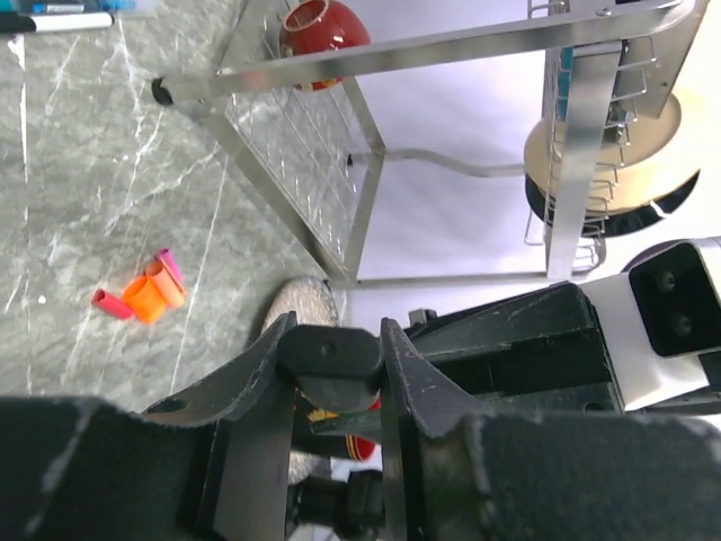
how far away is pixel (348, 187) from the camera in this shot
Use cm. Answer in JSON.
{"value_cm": 81.7}
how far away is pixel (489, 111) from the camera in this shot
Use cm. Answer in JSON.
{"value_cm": 79.9}
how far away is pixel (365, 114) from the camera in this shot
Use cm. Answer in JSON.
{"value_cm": 73.8}
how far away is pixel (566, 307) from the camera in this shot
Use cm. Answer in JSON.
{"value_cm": 18.9}
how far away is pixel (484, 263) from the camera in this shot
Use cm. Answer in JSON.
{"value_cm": 80.1}
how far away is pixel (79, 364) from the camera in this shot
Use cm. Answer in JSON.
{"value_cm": 31.3}
